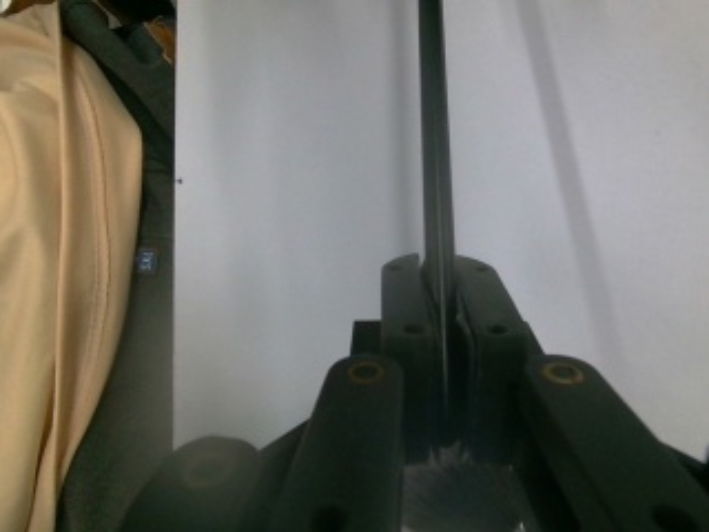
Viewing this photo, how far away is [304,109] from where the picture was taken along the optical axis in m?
0.179

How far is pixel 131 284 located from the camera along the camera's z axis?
10.06 inches

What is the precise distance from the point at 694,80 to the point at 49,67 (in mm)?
307

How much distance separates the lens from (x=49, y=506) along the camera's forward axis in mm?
234

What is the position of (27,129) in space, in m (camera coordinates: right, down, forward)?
(-0.152, -0.064, 0.236)

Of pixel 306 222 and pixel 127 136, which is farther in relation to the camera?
pixel 127 136

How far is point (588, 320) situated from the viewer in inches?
5.57

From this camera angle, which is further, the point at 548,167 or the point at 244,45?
the point at 244,45

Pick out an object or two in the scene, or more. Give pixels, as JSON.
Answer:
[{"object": "thin black shaft", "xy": [433, 134]}]

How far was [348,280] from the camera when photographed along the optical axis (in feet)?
0.534

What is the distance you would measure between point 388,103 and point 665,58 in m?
0.093

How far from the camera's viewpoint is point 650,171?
0.144m

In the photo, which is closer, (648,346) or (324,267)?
(648,346)

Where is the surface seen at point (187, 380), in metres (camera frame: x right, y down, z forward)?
(-0.057, 0.039, 0.171)

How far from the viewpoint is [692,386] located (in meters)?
0.131

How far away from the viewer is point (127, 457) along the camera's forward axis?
24.2 cm

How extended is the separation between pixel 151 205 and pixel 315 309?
14.0 cm
